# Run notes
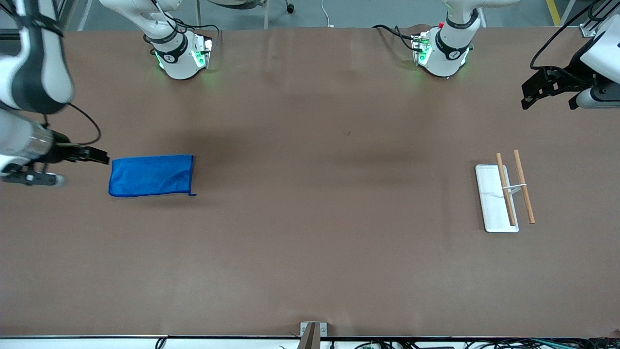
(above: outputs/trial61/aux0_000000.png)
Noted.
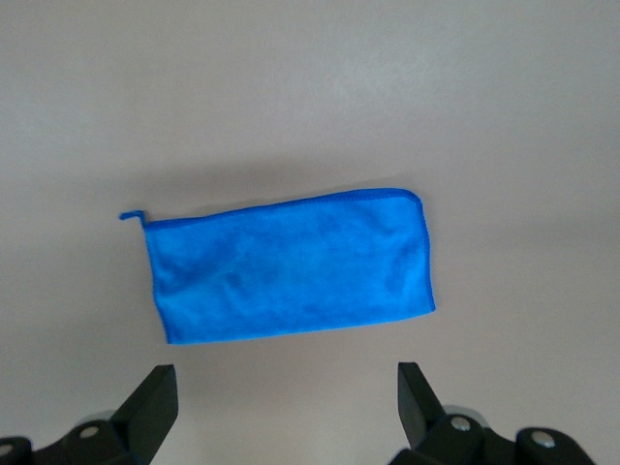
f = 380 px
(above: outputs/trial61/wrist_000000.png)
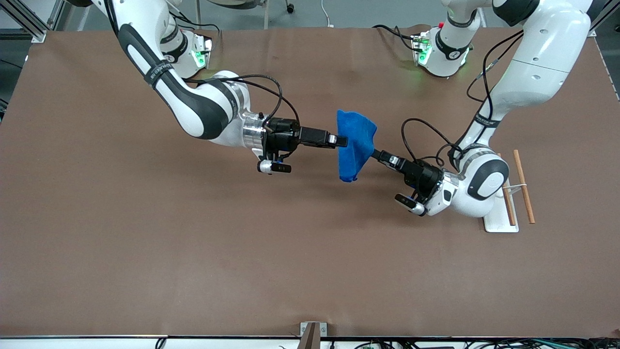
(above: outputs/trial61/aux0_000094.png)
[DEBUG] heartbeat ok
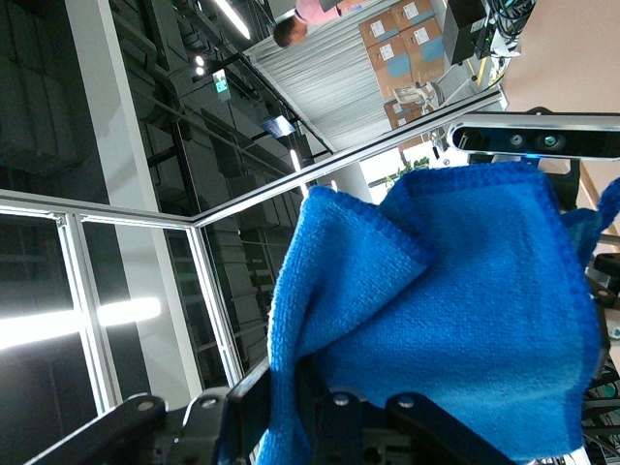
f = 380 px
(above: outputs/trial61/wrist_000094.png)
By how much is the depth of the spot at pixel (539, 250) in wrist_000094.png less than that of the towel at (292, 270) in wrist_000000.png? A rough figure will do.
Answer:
26 cm.
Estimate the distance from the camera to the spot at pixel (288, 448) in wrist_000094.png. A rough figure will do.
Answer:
13 cm.
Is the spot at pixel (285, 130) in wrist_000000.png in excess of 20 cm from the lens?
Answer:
Yes.
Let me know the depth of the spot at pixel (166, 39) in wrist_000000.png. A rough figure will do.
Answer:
34 cm.
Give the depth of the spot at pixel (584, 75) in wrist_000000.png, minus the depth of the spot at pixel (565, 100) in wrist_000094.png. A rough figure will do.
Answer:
-36 cm.
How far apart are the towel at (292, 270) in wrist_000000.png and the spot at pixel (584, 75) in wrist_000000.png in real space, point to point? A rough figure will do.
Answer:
34 cm.
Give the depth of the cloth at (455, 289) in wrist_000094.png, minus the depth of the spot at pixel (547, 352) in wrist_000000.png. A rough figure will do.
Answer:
-28 cm.
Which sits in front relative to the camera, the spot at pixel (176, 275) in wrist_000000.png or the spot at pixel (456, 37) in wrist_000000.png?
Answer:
The spot at pixel (456, 37) in wrist_000000.png.
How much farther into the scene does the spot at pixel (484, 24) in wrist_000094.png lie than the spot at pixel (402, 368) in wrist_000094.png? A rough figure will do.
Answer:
65 cm.
